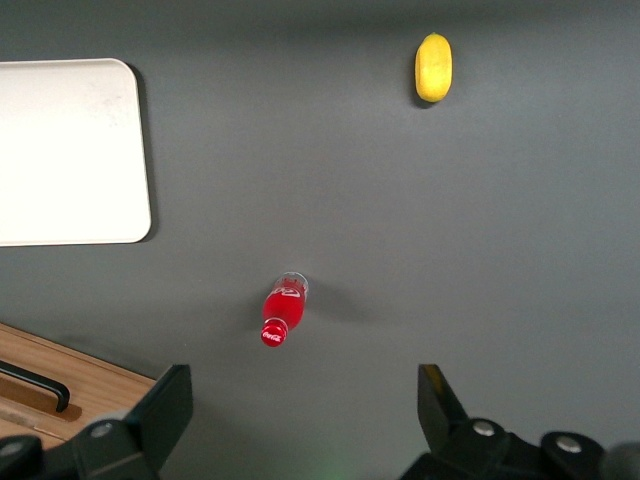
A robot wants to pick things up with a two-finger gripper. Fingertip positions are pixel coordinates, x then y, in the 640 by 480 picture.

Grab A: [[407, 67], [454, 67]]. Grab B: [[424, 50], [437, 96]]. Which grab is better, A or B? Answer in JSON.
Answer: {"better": "A", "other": "too_narrow"}

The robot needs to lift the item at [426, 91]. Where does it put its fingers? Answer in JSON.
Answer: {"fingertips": [[406, 71], [454, 68]]}

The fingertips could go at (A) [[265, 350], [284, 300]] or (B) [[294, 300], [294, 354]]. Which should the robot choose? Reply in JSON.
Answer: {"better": "A", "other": "slips"}

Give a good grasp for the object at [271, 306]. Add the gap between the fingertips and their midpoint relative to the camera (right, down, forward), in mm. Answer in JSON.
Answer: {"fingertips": [[260, 312], [294, 336]], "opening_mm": 50, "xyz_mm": [-56, 101, 463]}

